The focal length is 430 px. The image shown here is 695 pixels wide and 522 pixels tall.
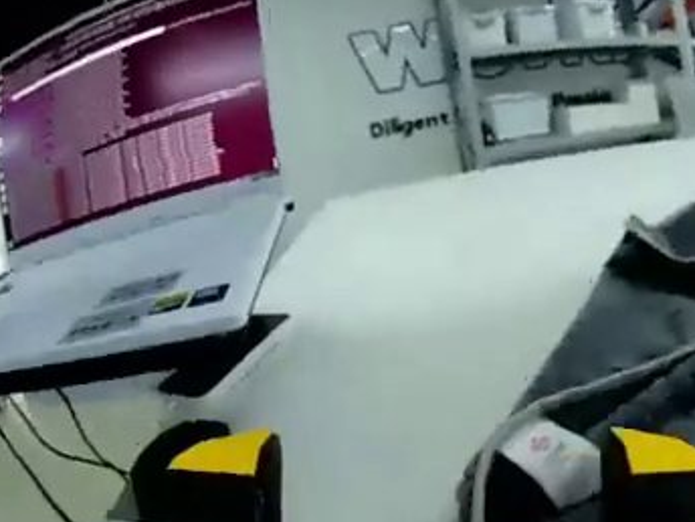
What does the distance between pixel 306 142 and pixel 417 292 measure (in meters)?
2.546

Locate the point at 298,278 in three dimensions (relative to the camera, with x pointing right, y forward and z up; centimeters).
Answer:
(-7.1, 61.2, -2.4)

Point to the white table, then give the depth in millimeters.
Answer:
[451, 270], 487 millimeters

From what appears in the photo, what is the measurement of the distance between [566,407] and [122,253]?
1.022 ft

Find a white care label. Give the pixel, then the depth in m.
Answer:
(548,458), 0.155 m

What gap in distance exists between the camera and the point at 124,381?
0.403 metres

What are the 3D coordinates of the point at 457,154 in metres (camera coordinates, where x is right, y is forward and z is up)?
(0.750, 2.846, 0.741)

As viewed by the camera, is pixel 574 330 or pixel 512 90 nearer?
pixel 574 330

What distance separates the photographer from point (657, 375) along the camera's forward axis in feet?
0.574

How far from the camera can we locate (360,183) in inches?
115.46

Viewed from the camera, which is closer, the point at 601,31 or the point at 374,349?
the point at 374,349

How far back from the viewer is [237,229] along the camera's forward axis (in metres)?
0.291

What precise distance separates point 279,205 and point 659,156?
3.347 feet

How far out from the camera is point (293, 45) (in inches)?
104.37

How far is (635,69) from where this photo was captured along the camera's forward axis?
252.5cm

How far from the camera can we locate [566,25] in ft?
6.775

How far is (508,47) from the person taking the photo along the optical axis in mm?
2108

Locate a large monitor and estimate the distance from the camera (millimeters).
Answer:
(138, 110), 363 millimeters

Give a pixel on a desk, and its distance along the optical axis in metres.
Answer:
(370, 353), 0.352 metres

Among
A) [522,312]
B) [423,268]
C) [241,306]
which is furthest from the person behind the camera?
[423,268]

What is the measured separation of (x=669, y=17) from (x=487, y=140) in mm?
2016
